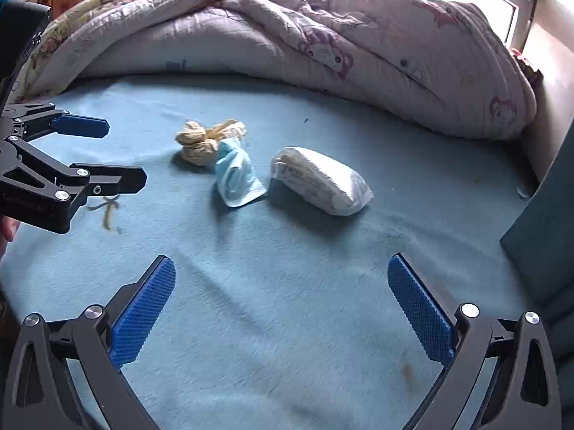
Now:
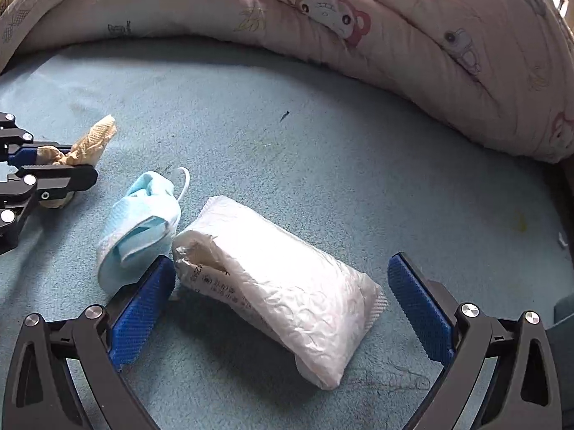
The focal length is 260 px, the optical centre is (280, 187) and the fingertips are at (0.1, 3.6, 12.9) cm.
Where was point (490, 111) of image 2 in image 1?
[439, 108]
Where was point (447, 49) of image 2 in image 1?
[403, 71]
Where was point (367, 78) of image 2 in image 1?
[355, 98]
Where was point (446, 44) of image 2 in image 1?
[401, 68]
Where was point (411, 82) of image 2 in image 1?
[382, 96]
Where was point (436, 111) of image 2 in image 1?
[402, 114]
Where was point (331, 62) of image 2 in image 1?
[330, 89]
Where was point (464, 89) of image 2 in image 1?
[417, 96]
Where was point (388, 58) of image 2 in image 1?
[366, 82]
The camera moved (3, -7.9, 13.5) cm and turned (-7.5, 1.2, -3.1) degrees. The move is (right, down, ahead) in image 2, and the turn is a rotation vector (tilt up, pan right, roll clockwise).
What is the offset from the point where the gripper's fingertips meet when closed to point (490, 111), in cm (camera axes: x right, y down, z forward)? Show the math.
Same point in image 1: (439, 108)
Lens distortion: too large to triangulate
Estimated depth ≈ 20.6 cm
Right of the camera ≈ 23.1 cm
Down from the camera ≈ -8.3 cm
Offset = (right, down, depth) − fingertips = (23.1, -8.3, 20.6) − (0.1, 3.6, 12.9) = (23.0, -11.9, 7.7) cm
Is that point where the fingertips would close? no
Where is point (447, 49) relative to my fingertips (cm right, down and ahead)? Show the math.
Same point in image 1: (403, 71)
Lens distortion: too large to triangulate
Estimated depth ≈ 19.8 cm
Right of the camera ≈ 17.2 cm
Down from the camera ≈ -14.2 cm
Offset = (right, down, depth) − fingertips = (17.2, -14.2, 19.8) − (0.1, 3.6, 12.9) = (17.1, -17.8, 6.9) cm
Is that point where the fingertips would close? no
